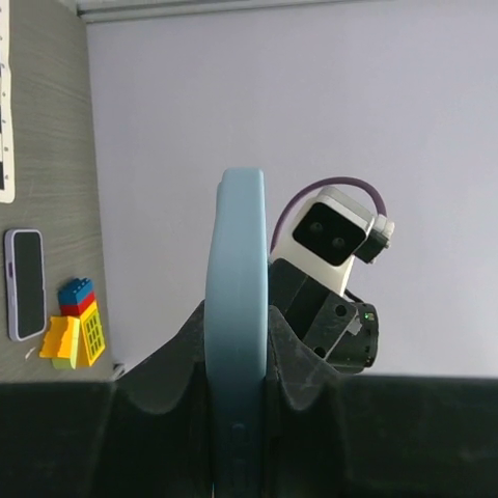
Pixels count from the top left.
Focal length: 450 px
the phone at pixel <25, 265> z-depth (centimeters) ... 62
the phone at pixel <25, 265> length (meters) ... 0.15
